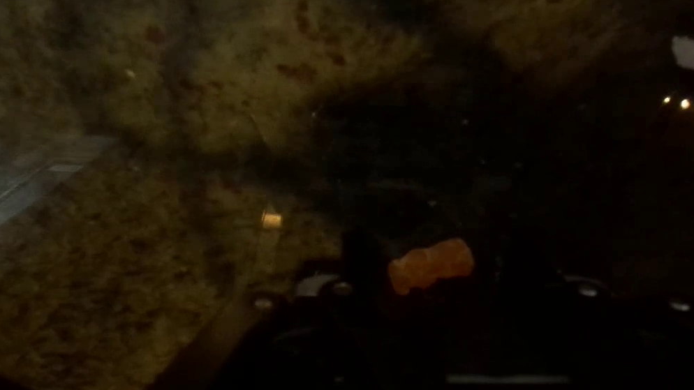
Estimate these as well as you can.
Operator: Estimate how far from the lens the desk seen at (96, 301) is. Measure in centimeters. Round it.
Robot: Around 18 centimeters
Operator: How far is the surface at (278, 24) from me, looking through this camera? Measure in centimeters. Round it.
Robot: Around 14 centimeters
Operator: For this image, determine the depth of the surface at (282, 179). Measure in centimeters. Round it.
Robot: Around 16 centimeters
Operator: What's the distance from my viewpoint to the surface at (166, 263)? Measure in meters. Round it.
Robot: Around 0.17 meters
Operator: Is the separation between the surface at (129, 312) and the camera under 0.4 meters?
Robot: Yes
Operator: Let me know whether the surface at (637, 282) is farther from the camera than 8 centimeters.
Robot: Yes
